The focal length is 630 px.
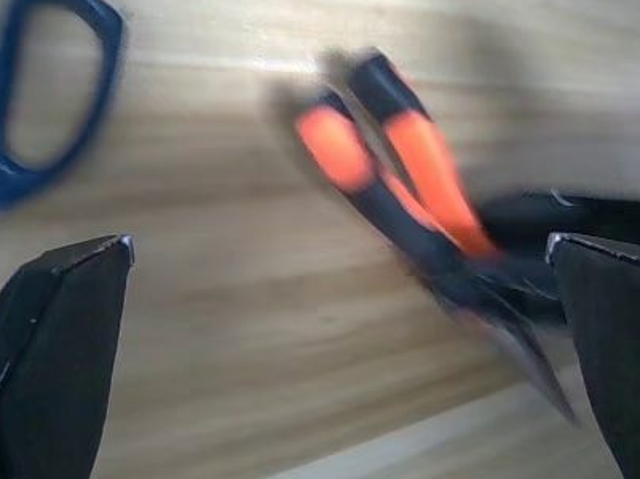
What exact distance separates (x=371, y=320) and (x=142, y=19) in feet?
0.428

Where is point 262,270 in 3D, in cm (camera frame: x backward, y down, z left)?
(-20.7, 1.0, 1.9)

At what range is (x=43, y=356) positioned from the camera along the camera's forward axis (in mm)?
72

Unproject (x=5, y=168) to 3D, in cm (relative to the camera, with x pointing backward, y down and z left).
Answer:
(-16.6, -1.9, 8.6)

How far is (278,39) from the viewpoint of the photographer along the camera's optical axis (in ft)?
0.778

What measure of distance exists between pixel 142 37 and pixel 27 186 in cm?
6.8

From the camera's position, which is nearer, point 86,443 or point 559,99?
point 86,443

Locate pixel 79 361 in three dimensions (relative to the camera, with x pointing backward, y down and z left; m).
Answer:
(-0.082, 0.016, 0.032)

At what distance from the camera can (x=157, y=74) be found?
204 mm

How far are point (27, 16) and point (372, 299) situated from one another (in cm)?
14.7

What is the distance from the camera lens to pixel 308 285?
0.215 meters

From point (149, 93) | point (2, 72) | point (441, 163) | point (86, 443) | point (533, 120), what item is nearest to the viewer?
point (86, 443)

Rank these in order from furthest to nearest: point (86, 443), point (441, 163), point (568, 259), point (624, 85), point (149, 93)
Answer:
point (624, 85)
point (441, 163)
point (149, 93)
point (568, 259)
point (86, 443)

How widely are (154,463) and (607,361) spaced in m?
0.125

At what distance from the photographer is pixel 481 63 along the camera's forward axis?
302 mm

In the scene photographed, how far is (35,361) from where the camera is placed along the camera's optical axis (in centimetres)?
7.0

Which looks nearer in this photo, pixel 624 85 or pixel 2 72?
pixel 2 72

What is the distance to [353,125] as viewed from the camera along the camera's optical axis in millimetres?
221

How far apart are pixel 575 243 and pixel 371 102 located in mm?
144

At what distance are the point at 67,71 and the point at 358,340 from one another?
0.426 ft

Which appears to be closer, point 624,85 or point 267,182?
point 267,182

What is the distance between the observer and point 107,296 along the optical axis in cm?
9.6

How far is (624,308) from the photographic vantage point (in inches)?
3.52
